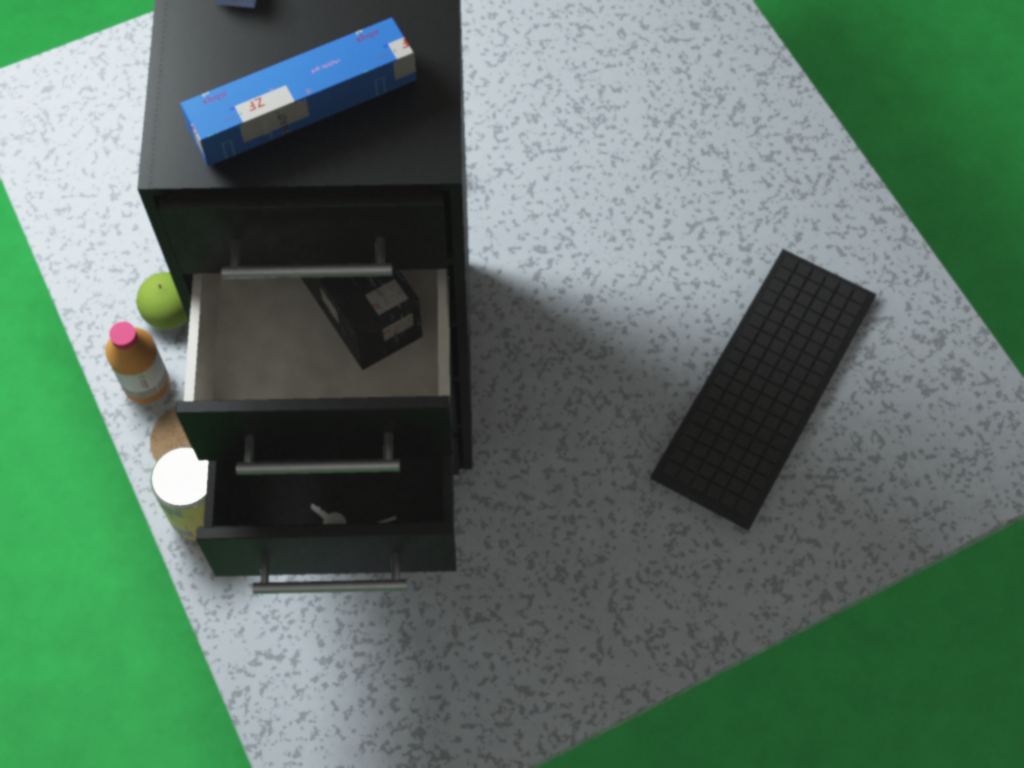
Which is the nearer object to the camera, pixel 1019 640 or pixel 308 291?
pixel 308 291

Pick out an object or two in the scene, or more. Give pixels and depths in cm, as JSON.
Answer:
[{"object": "can", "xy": [181, 489], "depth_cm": 166.3}, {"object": "bottle", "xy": [136, 363], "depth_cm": 174.3}]

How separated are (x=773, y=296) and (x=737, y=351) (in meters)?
0.091

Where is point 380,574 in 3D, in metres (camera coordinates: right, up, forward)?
(-0.151, -0.219, 1.738)

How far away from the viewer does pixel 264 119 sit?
1.226m

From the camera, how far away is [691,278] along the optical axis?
190.9 centimetres

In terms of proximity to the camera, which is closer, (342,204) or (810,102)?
(342,204)

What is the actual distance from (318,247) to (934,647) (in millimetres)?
1420

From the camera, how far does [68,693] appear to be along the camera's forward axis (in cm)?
229.3

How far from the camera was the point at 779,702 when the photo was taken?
2297 millimetres

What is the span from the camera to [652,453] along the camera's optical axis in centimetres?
180.6

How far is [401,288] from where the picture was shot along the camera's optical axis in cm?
138.0

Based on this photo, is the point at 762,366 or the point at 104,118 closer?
the point at 762,366

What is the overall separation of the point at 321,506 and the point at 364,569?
8.4 cm

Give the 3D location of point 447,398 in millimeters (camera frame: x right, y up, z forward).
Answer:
(-55, -12, 1302)

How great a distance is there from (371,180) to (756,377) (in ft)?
2.423

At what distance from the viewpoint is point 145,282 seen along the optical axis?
6.011 ft

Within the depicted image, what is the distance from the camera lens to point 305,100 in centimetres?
123.1
